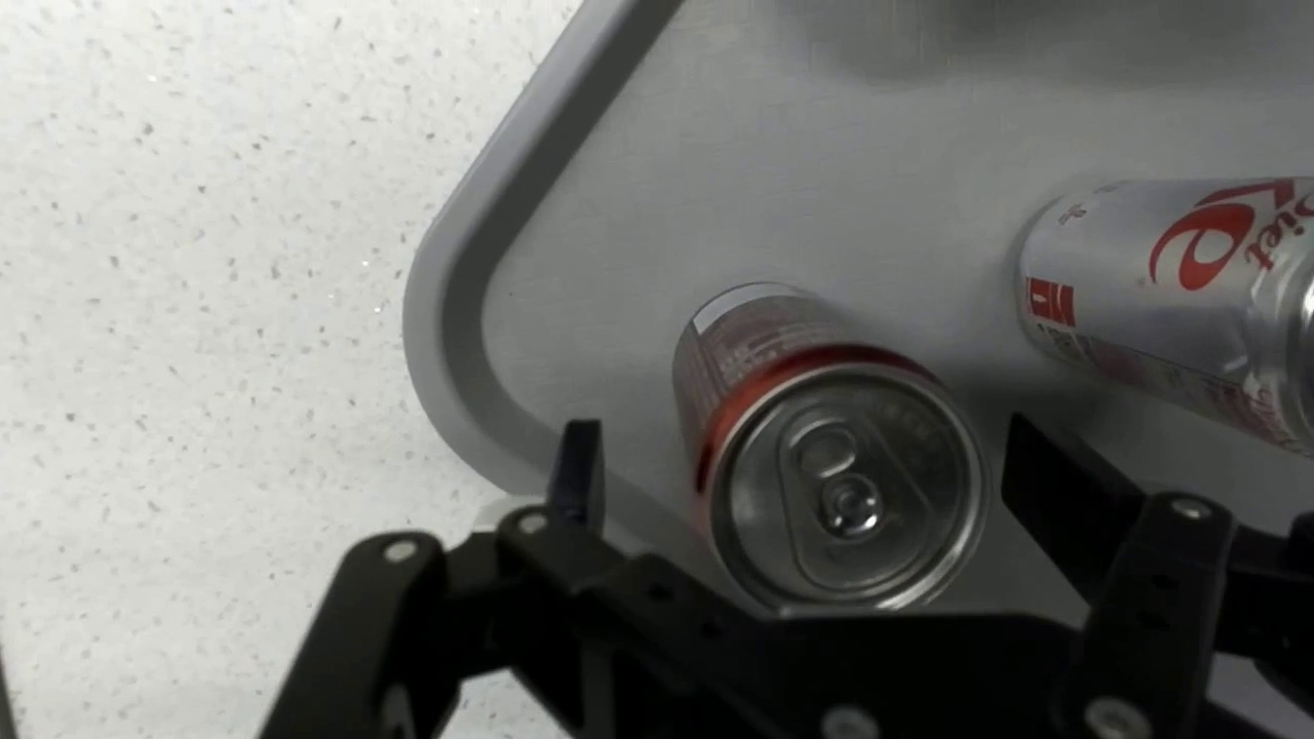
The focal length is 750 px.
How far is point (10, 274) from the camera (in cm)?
22.9
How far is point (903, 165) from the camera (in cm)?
23.3
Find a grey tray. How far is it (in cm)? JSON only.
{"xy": [814, 145], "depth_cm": 23.0}
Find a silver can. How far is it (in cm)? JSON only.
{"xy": [833, 444], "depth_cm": 15.6}
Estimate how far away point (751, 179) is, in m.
0.232
